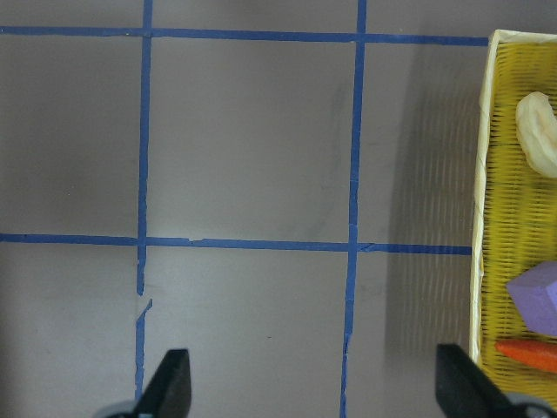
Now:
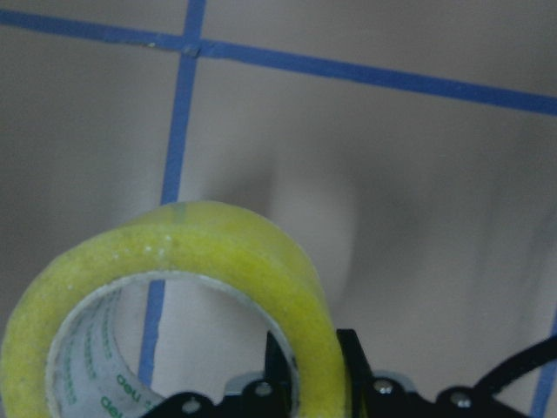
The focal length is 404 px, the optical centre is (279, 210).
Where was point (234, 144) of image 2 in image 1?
[175, 78]
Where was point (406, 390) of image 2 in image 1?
on the gripper
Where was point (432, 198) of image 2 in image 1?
[279, 91]
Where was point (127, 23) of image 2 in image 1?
[114, 25]
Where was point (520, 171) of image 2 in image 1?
[319, 71]
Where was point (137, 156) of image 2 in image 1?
[126, 91]
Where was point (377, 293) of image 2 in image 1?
[259, 145]
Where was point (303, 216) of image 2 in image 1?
[215, 110]
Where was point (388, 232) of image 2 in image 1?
[260, 112]
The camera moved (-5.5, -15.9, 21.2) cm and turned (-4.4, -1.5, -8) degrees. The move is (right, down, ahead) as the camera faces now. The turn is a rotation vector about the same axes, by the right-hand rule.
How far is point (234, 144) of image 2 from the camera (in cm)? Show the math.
Same point in image 1: (175, 78)
Lens distortion: small
With the camera's turn undone = (175, 78) rotated by (4.4, 1.5, 8) degrees = (205, 31)
Disparity in y = 31 - 144 = -113 px
Pixels from centre = 31 - 210 = -179 px
Depth = (focal length * move down - pixels from centre * move ahead) / disparity = (404 * (-15.9) - (-179) * 21.2) / (-113) = (-6423.6 - (-3794.8)) / (-113) = -2628.8 / (-113) = 23.3 cm
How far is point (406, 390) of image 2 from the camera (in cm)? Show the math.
Same point in image 1: it moves with the camera, so can't triangulate
Estimated depth ~ 11.3 cm
